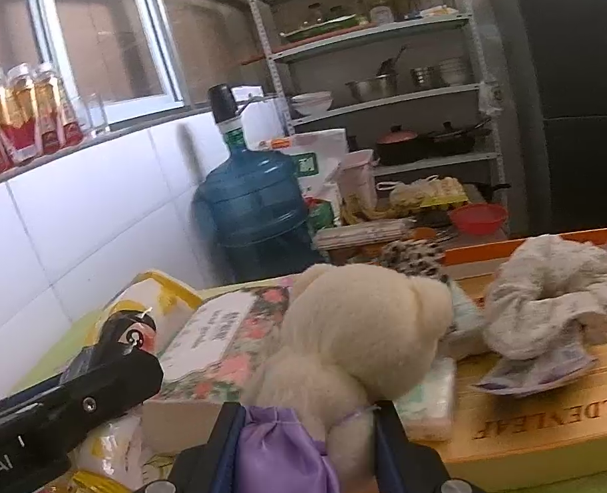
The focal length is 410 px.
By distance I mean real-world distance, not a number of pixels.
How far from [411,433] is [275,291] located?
16.9cm

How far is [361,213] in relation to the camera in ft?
4.84

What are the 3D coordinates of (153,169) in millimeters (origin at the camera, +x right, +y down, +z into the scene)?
(-355, -190, 920)

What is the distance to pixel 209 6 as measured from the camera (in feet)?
5.99

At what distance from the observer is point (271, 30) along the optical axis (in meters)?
1.96

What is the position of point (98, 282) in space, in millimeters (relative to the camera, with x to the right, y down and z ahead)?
(-377, 56, 686)

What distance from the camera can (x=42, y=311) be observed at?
0.55 metres

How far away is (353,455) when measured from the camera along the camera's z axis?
0.10 metres

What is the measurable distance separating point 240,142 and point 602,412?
1011 mm

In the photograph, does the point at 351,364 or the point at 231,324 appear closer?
the point at 351,364

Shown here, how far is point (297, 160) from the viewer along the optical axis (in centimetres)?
139.8

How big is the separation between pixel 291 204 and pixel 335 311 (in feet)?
3.20

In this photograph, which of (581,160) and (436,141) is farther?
(436,141)

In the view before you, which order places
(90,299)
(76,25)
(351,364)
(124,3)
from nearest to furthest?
(351,364)
(90,299)
(76,25)
(124,3)

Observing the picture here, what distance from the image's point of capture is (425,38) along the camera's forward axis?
6.406 ft

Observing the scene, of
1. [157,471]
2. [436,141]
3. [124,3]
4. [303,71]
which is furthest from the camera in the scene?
[303,71]

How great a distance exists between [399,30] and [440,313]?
203.3 cm

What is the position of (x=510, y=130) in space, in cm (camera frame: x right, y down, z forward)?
(111.5, -67.2, 197.1)

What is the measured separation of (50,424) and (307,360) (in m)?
0.07

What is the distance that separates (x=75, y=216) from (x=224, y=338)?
1.790 ft

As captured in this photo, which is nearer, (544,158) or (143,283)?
(143,283)

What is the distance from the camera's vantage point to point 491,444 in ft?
0.61

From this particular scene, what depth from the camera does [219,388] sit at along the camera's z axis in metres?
0.22
